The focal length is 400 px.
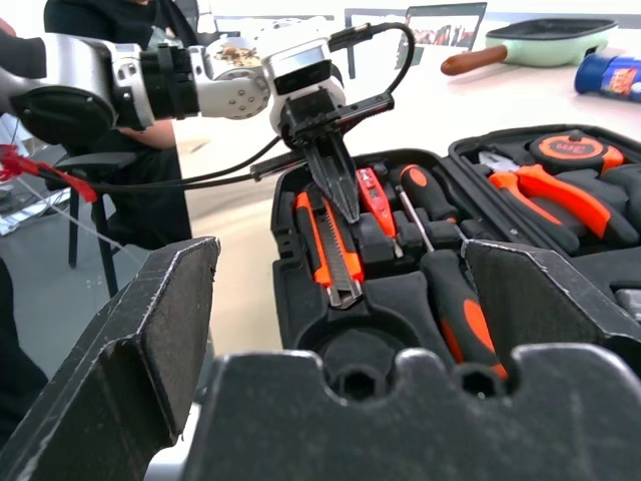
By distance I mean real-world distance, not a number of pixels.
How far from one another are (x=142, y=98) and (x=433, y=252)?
0.258 m

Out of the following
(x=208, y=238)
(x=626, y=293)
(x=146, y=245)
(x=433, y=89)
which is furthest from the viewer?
(x=146, y=245)

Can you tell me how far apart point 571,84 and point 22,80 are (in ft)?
2.084

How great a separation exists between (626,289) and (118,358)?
232 mm

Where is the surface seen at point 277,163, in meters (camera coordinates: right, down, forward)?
(-0.032, -0.061, 0.327)

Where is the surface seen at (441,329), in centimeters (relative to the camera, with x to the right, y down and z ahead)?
(6.3, 4.7, 20.0)

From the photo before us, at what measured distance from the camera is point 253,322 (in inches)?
9.57

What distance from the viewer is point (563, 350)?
0.170 ft

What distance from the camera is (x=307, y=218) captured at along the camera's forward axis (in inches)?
11.13

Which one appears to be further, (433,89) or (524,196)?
(433,89)

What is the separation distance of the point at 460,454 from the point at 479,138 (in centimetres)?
36.3

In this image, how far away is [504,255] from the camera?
0.277 feet

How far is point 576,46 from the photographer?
60.5 cm

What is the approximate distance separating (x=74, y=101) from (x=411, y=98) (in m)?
0.443

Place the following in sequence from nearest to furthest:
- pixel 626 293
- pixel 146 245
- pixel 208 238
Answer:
pixel 208 238
pixel 626 293
pixel 146 245

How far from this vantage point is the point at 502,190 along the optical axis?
11.21 inches

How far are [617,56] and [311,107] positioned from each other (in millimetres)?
426

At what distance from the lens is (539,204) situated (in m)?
0.277

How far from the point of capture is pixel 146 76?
1.047 ft

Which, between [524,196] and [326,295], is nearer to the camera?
[326,295]

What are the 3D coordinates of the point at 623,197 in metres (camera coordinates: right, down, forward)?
(0.203, -0.026, 0.259)

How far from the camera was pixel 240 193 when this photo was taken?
383mm

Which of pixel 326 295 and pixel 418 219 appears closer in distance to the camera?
pixel 326 295
